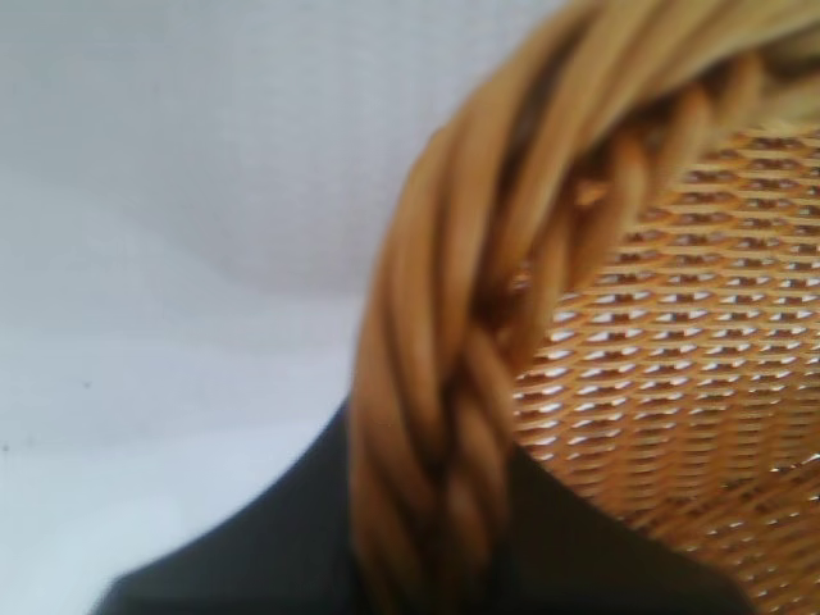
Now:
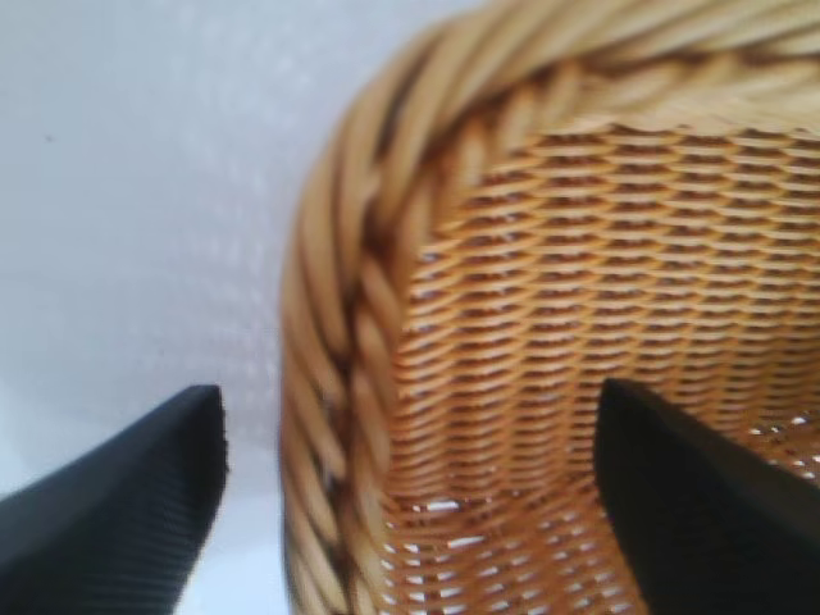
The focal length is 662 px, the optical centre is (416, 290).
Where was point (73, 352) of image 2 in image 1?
[157, 263]
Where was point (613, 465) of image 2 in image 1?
on the gripper
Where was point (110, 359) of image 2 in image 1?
[186, 272]
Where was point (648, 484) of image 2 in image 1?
on the gripper
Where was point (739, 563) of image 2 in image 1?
on the gripper
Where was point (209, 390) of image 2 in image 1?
on the gripper
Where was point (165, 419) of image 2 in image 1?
on the gripper
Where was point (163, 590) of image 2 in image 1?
on the gripper
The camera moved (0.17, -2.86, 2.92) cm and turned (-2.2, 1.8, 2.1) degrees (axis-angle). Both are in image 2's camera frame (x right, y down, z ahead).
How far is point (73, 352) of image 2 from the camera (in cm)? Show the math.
Same point in image 1: (157, 263)
Lens distortion: small
Without the rotation = (157, 263) rotated by (2.2, -1.8, -2.1) degrees = (131, 247)
Shift in y = 247 − 352 = -105 px
Pixels from centre = 247 − 290 = -43 px
Depth = (focal length × move down − pixels from centre × move ahead) / shift = (662 × (-2.86) − (-43) × 2.92) / (-105) = (-1893.32 − (-125.56)) / (-105) = -1767.76 / (-105) = 16.8 cm
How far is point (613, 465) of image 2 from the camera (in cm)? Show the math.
Same point in image 1: it moves with the camera, so can't triangulate
Depth ≈ 11.6 cm
